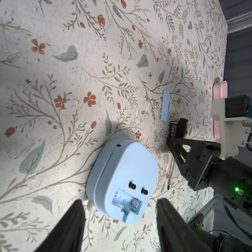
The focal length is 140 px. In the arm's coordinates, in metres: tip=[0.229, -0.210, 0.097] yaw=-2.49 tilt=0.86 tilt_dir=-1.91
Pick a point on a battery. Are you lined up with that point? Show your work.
Battery: pixel (173, 129)
Spot straight below the gripper: (67, 174)
Offset right in the picture: about 0.223 m
Offset up in the picture: about 0.036 m
Picture right, in the arm's axes = (cos(yaw), sin(yaw)) = (cos(-2.49), sin(-2.49)) = (-0.795, -0.606)
Picture up, in the arm's axes = (-sin(yaw), cos(yaw)) = (0.606, -0.795)
Move = offset right * picture right + offset up * picture up = 0.223 * (-0.795, -0.606) + 0.036 * (0.606, -0.795) = (-0.155, -0.164) m
Target = tip + move = (0.229, -0.210) + (-0.155, -0.164) = (0.074, -0.374) m
Length of the move = sqrt((-0.155)^2 + (-0.164)^2) = 0.226 m
Lined up (within 0.02 m)? 0.226 >= 0.02, so no
